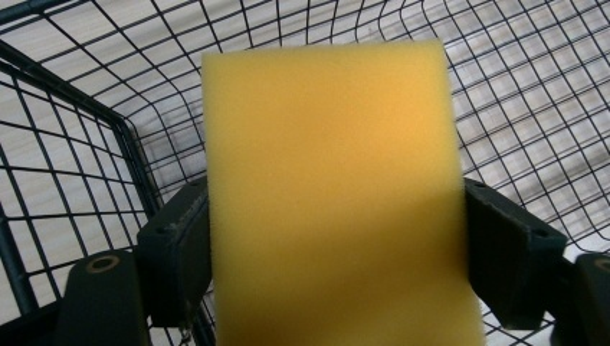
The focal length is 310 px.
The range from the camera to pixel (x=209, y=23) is 11.0cm.
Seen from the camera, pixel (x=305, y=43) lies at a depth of 15.2cm.
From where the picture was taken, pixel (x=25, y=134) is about 14.7cm away.
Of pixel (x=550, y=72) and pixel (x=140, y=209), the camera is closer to pixel (x=140, y=209).
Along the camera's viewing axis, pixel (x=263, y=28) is 15.8cm out.
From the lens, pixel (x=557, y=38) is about 16.5cm away.
